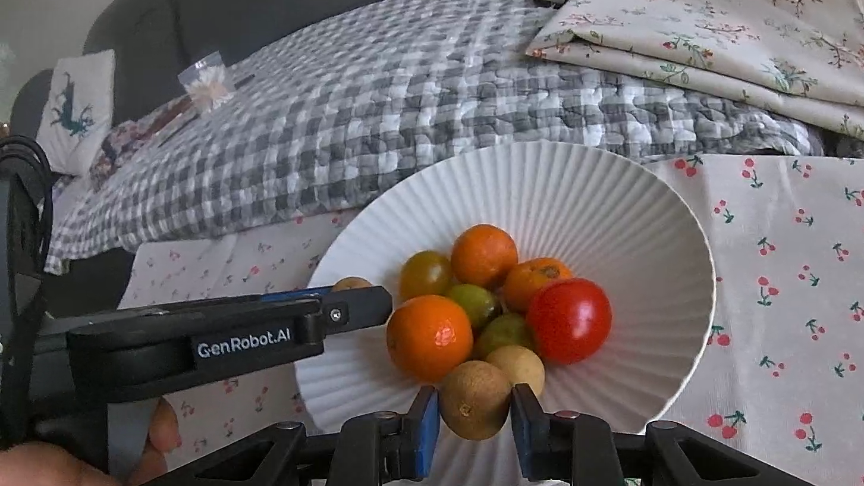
From the viewpoint of this photo, the red tomato is 182 mm away.
The white ribbed plate has a depth from the camera of 246 mm.
To grasp the red tomato, the gripper must open about 35 mm.
Measured point to point, the red tomato @ (569, 313) and the white ribbed plate @ (583, 206) are 89 mm apart.
The estimated depth of the cherry-print cloth @ (824, 372) from the camera is 163 mm.
